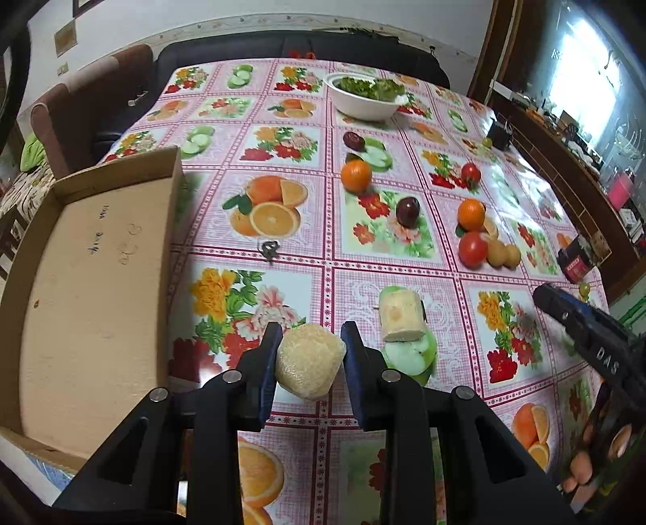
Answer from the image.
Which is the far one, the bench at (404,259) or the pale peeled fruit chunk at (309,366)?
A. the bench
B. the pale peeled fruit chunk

A

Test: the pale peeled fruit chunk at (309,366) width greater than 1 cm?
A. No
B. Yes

B

